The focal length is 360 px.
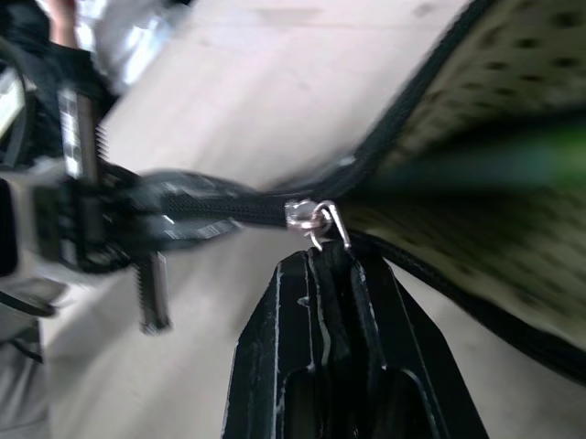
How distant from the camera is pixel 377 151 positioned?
0.085m

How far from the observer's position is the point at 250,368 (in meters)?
0.061

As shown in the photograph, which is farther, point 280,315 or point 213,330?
point 213,330

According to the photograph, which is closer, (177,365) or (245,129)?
(177,365)

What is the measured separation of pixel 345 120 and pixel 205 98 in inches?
7.51

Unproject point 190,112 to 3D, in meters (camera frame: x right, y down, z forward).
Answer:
(-0.099, -0.111, 0.363)

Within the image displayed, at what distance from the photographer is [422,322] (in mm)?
64

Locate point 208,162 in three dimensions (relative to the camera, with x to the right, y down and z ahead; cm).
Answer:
(-6.6, -4.9, 29.5)

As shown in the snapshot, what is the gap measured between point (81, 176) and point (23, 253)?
0.045 meters

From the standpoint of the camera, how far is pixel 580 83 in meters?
0.099

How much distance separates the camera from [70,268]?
0.161 metres

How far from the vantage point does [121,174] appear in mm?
161

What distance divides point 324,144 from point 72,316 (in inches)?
11.03

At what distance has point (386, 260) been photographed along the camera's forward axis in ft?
0.270

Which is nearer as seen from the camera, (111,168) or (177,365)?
(111,168)

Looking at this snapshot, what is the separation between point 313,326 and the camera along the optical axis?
0.062 m

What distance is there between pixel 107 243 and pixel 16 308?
135 mm
